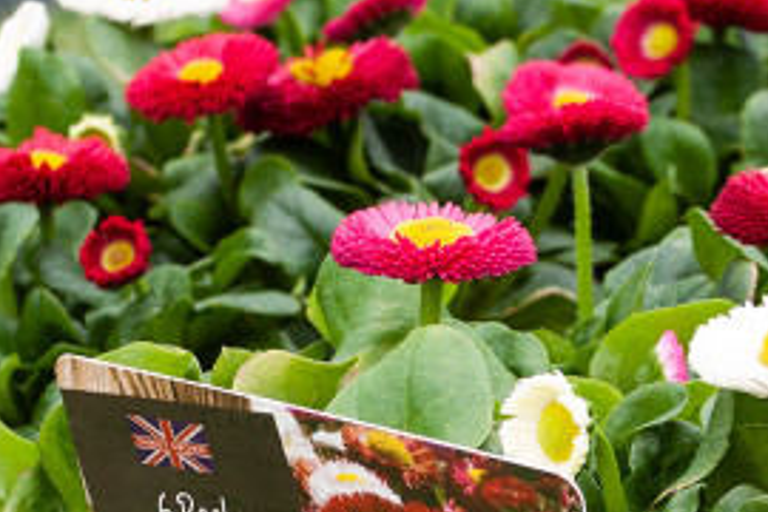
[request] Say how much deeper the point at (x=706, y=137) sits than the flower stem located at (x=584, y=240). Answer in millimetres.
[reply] approx. 139 millimeters
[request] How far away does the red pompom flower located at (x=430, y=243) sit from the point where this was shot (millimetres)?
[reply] approx. 645 millimeters
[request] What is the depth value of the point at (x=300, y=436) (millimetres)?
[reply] approx. 609 millimeters
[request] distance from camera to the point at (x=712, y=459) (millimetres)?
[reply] approx. 639 millimeters
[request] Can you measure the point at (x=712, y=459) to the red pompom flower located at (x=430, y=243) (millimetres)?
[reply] approx. 64 millimeters
